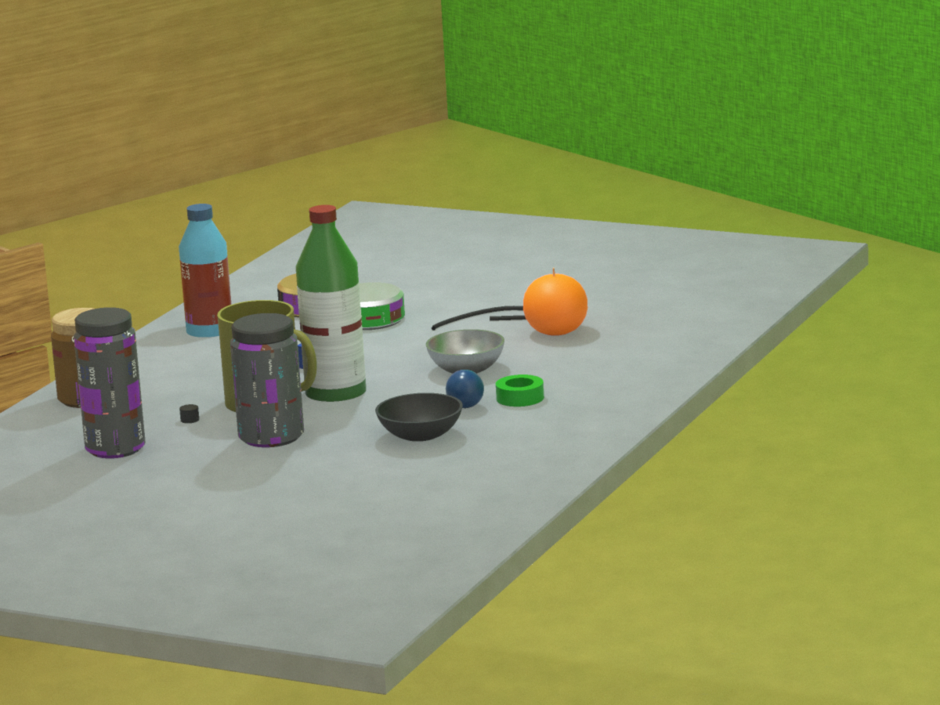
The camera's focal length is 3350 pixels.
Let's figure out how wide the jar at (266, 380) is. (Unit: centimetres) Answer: 7cm
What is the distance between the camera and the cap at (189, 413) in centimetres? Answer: 371cm
